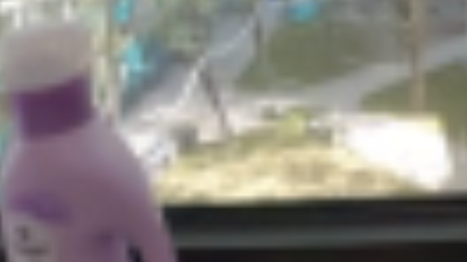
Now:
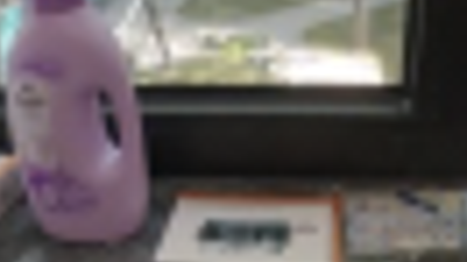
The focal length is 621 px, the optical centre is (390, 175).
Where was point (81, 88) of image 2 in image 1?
[94, 231]
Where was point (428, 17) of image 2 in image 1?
out of view
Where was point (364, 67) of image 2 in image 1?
[463, 172]
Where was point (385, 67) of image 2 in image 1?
out of view
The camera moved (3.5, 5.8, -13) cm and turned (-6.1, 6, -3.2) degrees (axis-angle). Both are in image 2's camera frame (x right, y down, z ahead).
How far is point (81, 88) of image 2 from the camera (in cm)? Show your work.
In image 1: (94, 231)
Lens distortion: too large to triangulate
Depth ≈ 45.1 cm
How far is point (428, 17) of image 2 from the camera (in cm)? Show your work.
In image 1: out of view, so can't triangulate
Depth ≈ 55.2 cm
